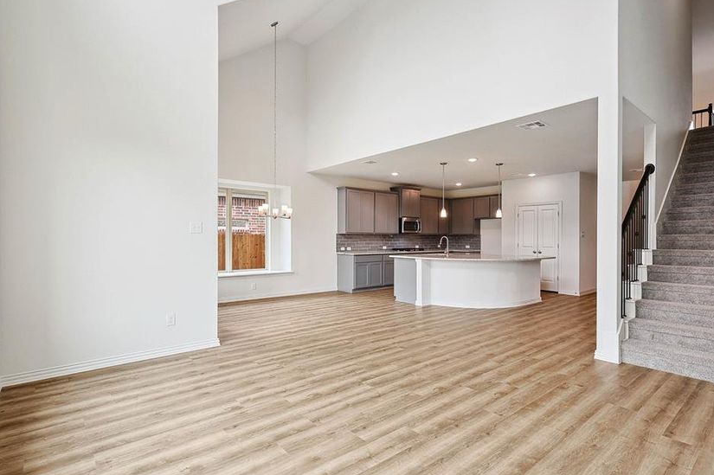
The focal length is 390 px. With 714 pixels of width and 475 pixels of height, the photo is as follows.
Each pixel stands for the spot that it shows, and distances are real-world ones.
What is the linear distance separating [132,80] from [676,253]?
6358 mm

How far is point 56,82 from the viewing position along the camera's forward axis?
354 centimetres

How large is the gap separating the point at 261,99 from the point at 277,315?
4366 mm

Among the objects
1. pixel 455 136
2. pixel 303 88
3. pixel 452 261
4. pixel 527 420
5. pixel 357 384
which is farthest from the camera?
pixel 303 88

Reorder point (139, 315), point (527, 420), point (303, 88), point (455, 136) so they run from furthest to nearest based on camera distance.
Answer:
1. point (303, 88)
2. point (455, 136)
3. point (139, 315)
4. point (527, 420)

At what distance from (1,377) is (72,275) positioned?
37.8 inches

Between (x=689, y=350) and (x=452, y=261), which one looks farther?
(x=452, y=261)

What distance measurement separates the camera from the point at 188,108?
4.27 meters

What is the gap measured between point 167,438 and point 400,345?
2.62 m

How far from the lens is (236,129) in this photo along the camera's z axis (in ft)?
24.4

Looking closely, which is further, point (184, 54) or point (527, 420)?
point (184, 54)

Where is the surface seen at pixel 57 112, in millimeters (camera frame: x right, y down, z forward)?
(-2737, -1146, 3533)

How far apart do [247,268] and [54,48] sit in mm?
5123

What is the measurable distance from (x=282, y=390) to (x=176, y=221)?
2.15m

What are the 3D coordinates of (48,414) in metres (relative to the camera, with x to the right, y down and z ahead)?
(-2.19, 1.26, 2.74)

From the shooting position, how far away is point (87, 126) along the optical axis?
3.67 meters

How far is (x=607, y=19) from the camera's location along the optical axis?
412 cm

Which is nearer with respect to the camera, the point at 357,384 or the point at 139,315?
the point at 357,384

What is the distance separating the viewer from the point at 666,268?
15.1ft

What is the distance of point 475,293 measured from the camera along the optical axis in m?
6.72

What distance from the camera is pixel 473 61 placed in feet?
17.6

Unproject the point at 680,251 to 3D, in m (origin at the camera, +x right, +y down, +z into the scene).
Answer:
(3.81, 0.16, 4.75)

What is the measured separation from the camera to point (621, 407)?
292 centimetres
